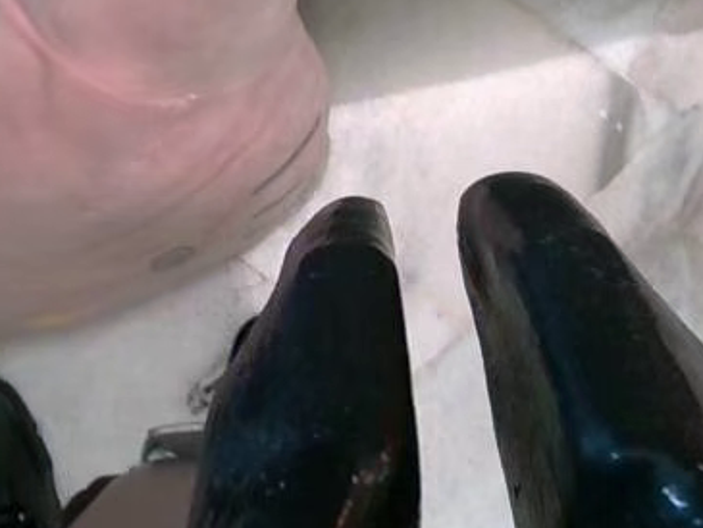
Question: what depth is the pillow at <4, 114> at
Use cm. A rough figure will do. Say it as you would aloud.
Answer: Thirty-five centimetres.

Question: what depth is the point at <135, 62> at
Use cm. A rough figure will do. Say it as you would aloud.
Answer: Thirty-five centimetres.

Question: what depth is the point at <83, 419> at
Use cm. A rough figure will do. Say it as you would aloud.
Answer: Sixty-three centimetres.

Question: what depth is the point at <494, 264> at
Use cm. A rough figure will do. Say it as you would aloud.
Answer: Eight centimetres.

